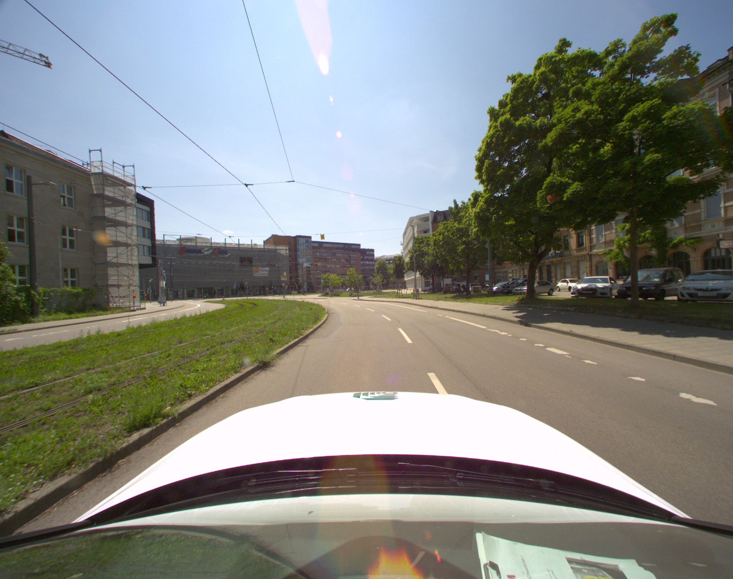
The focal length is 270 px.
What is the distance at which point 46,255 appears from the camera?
846 inches

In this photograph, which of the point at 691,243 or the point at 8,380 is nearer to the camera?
the point at 8,380

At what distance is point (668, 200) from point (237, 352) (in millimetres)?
14915

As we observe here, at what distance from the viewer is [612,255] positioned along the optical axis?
29131mm

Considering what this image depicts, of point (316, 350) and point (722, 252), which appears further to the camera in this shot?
point (722, 252)

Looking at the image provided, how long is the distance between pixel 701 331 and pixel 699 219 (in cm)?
2382

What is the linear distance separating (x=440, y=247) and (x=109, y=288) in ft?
104

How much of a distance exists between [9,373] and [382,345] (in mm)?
7166

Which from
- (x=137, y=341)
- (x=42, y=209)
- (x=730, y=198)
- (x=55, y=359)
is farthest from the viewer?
(x=42, y=209)

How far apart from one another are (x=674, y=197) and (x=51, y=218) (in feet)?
125

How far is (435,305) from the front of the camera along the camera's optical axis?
23.2 m

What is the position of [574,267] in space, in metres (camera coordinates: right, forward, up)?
(26.31, 35.56, 2.61)

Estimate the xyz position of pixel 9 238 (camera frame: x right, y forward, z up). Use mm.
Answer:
(-25555, 19374, 3449)

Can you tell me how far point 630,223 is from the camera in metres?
10.6

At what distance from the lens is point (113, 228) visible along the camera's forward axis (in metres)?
25.3

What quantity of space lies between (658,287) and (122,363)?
68.0ft

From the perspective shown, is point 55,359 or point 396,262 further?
point 396,262

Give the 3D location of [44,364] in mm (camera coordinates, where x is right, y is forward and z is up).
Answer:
(-6362, 5336, -1475)

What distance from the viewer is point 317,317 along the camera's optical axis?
44.3 feet

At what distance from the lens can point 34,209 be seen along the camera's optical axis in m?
20.8

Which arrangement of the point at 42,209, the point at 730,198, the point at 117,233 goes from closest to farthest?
the point at 730,198 → the point at 42,209 → the point at 117,233

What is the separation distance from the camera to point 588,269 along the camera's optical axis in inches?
1310

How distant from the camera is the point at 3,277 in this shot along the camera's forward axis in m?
14.9
